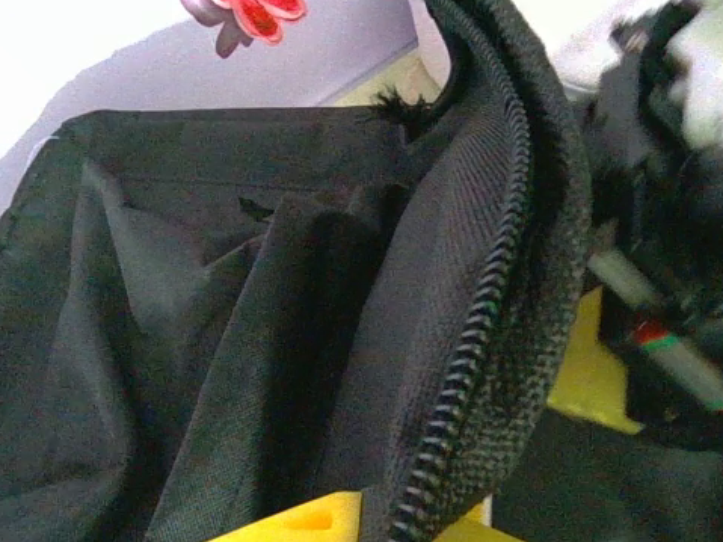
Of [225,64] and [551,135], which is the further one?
[225,64]

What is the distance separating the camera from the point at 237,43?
0.425 meters

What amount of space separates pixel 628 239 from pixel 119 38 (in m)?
0.363

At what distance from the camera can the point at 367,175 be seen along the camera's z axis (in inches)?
12.23

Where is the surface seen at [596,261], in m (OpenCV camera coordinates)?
(0.052, -0.002, 0.130)

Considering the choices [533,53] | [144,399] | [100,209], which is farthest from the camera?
[100,209]

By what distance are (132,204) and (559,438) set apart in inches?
9.36

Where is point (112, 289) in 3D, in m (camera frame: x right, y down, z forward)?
(-0.125, 0.009, 0.297)

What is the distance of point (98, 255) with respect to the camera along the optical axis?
30.3 centimetres

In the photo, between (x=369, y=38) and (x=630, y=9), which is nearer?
(x=630, y=9)

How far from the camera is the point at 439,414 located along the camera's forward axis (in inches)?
2.66

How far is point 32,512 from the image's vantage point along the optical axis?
0.237m

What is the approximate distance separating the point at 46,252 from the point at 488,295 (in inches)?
12.21

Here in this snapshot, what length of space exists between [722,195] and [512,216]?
0.269 feet

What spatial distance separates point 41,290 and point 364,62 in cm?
30.0

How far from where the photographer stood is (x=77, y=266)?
0.995 ft

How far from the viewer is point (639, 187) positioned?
131 mm

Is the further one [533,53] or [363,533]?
[533,53]

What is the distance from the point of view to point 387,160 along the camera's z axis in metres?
0.314

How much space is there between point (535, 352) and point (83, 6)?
386 mm

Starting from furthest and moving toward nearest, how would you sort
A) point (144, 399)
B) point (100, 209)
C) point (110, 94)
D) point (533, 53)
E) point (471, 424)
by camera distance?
1. point (110, 94)
2. point (100, 209)
3. point (144, 399)
4. point (533, 53)
5. point (471, 424)

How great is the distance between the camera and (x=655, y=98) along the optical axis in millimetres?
147

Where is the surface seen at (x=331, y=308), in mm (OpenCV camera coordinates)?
(-13, 16, 254)
